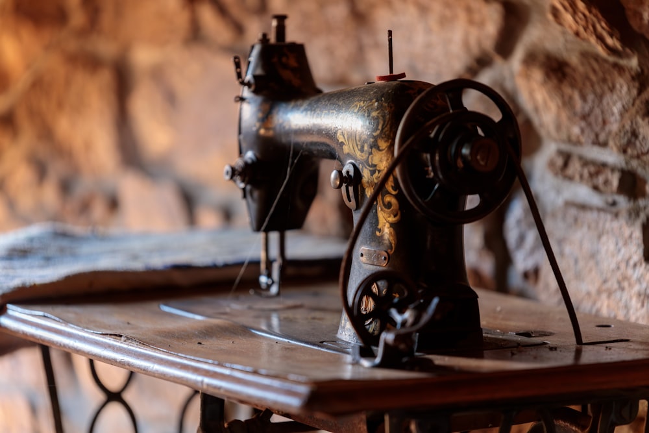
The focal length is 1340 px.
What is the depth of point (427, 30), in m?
1.613
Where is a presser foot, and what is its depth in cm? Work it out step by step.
Location: (270, 267)
Endpoints: (266, 296), (278, 232)
Size in the image = sqrt((278 - 266)^2 + (296 - 232)^2) = 65 px
Physical size ≈ 7.3 cm
Distance from the camera = focal length * physical size / size in the image = 1340 * 7.3 / 65 = 150.5 cm
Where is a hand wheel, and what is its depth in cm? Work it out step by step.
Location: (457, 153)
Endpoints: (454, 223), (461, 79)
Size in the image = sqrt((461 - 454)^2 + (223 - 79)^2) = 144 px
Physical size ≈ 12.1 cm
Distance from the camera = focal length * physical size / size in the image = 1340 * 12.1 / 144 = 112.6 cm
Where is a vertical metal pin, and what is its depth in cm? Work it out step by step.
Location: (390, 52)
Endpoints: (389, 30), (391, 74)
Size in the image = sqrt((391 - 389)^2 + (74 - 30)^2) = 44 px
Physical size ≈ 4.0 cm
Distance from the camera = focal length * physical size / size in the image = 1340 * 4.0 / 44 = 121.8 cm
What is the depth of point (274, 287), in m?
1.496
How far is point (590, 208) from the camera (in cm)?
146.0
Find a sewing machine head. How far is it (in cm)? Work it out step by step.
Location: (378, 187)
Endpoints: (256, 44), (479, 343)
Size in the image = sqrt((479 - 256)^2 + (343 - 44)^2) = 373 px
Physical size ≈ 32.6 cm
Distance from the camera = focal length * physical size / size in the image = 1340 * 32.6 / 373 = 117.1 cm
